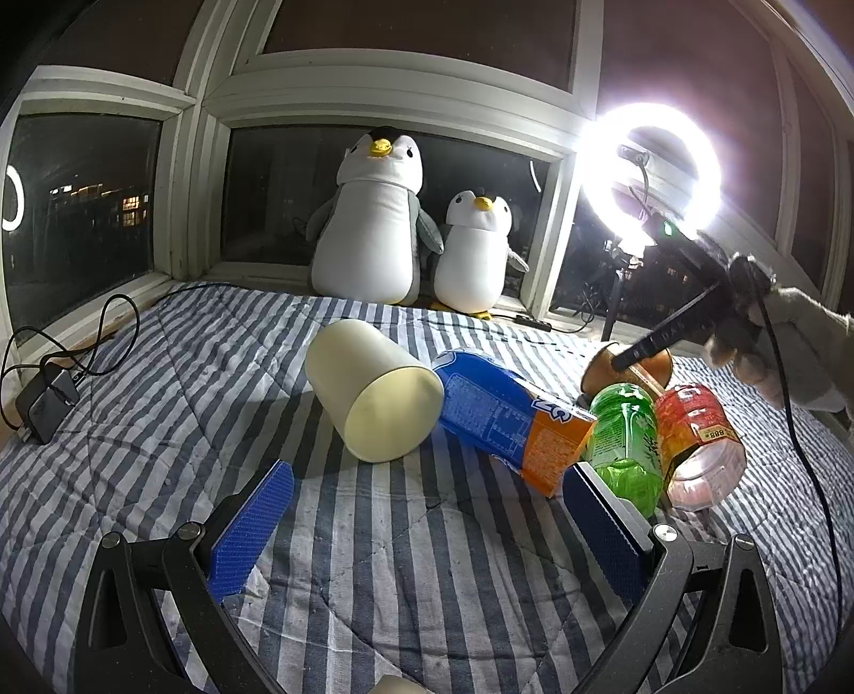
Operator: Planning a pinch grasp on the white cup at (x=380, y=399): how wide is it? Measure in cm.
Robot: Maybe 6.5 cm.
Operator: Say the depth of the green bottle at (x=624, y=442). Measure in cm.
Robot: Somewhere near 18.3 cm.
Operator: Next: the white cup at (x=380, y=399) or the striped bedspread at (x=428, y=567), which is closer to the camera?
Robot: The striped bedspread sits closer.
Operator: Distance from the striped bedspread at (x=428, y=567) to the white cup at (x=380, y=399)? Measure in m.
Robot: About 0.098 m apart.
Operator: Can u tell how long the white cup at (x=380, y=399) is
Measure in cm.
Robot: I'd say 10.8 cm.
